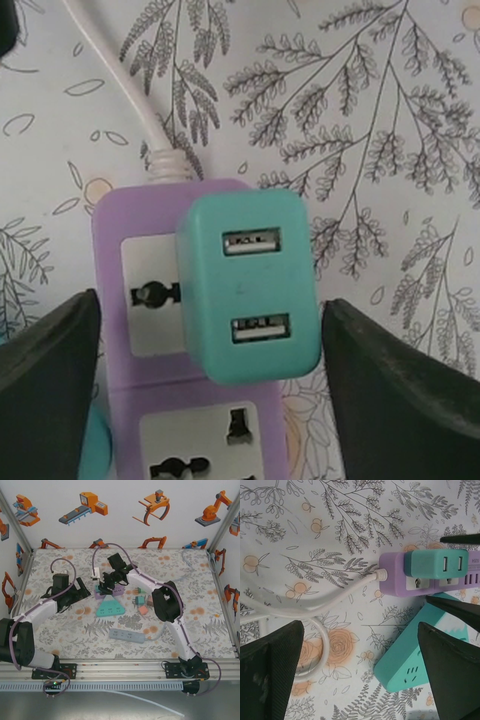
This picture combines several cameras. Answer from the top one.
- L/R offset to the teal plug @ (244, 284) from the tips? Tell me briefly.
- Approximately 0.7 cm to the right.
